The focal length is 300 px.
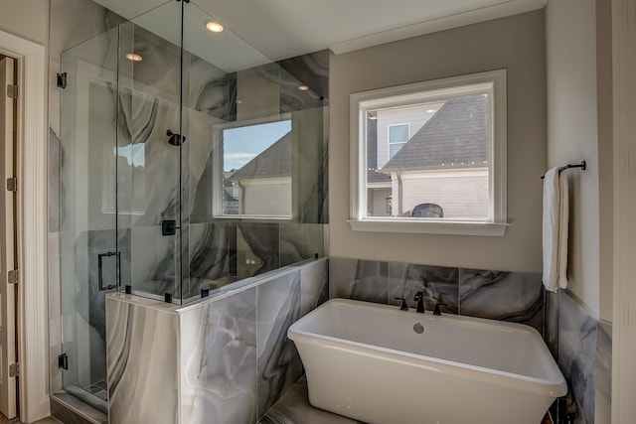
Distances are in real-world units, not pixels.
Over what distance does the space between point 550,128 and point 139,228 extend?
2.95 metres

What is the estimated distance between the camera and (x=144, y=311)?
150cm

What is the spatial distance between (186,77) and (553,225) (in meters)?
2.46

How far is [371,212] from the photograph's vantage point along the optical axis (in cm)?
264

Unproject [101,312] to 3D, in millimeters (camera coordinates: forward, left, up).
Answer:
(2154, 1545, -718)

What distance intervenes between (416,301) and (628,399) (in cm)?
126

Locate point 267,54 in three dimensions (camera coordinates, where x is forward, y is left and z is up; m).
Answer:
(2.84, 0.47, 1.49)

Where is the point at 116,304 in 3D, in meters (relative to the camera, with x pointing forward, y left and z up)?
(1.62, 1.08, -0.50)

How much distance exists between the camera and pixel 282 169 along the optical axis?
292 centimetres

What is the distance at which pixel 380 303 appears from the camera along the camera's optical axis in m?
2.54

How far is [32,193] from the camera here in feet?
6.21

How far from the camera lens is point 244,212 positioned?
2938 millimetres

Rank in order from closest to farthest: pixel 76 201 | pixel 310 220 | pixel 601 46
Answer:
pixel 601 46 < pixel 76 201 < pixel 310 220

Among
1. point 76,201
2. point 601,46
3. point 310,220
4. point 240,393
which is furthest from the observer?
point 310,220

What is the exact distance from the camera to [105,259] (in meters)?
2.17

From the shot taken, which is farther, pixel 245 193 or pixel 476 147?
pixel 245 193

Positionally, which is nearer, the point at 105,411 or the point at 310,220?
the point at 105,411

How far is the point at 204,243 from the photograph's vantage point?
2.63 meters

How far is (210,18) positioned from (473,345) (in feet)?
9.72

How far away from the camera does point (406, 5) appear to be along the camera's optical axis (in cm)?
210

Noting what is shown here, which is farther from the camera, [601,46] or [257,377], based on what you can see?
[257,377]

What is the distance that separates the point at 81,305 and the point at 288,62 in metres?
2.66

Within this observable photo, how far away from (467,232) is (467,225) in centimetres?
6
